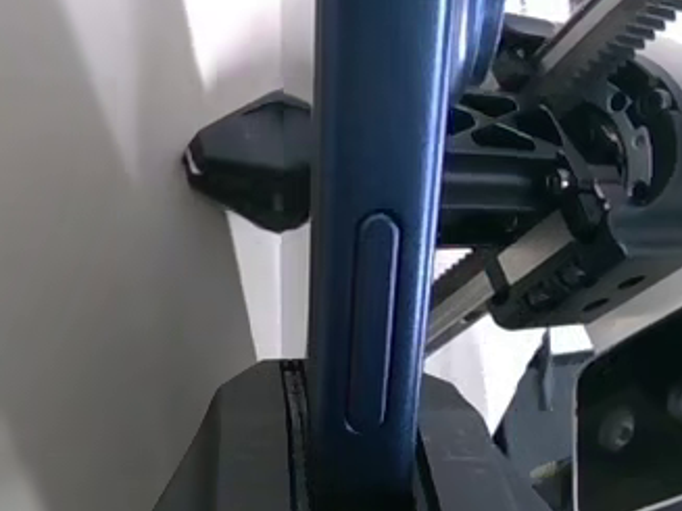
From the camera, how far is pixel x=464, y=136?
16.2 cm

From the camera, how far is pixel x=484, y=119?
16.9 cm

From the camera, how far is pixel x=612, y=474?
15.4 cm

